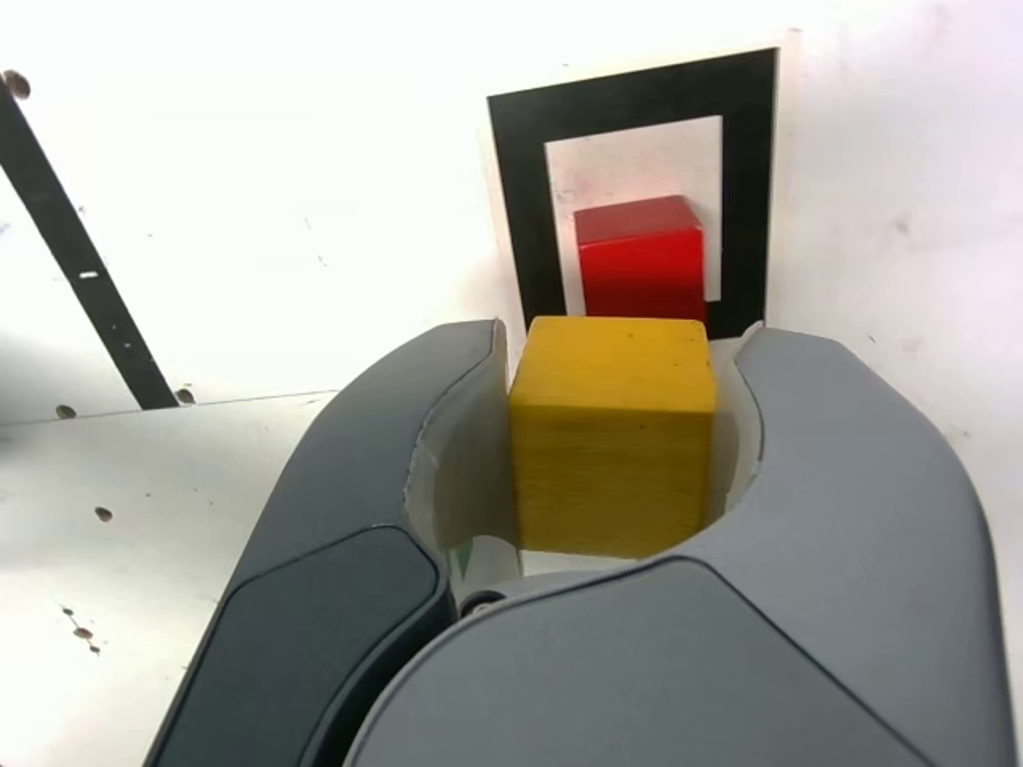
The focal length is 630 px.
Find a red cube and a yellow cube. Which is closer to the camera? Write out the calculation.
Red cube: at (641, 248), depth: about 19.9 cm
Yellow cube: at (613, 395), depth: about 12.0 cm
Depths: 12.0 < 19.9
Closer to the camera: yellow cube
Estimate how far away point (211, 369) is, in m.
0.28
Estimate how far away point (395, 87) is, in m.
0.22
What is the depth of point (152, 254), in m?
0.26
